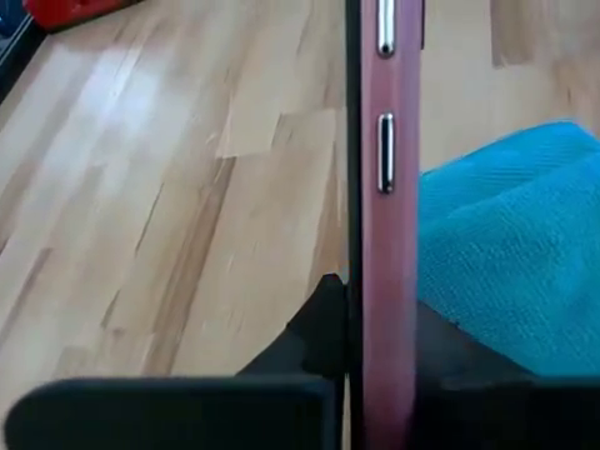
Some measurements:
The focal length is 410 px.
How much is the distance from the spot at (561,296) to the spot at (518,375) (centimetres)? 9.2 cm or so.
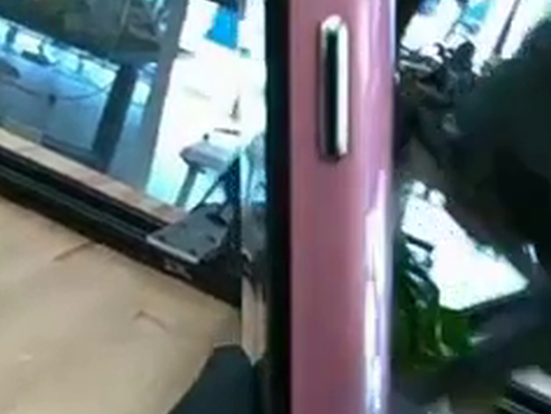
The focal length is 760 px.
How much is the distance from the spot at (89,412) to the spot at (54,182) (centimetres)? 34.1 cm or so.
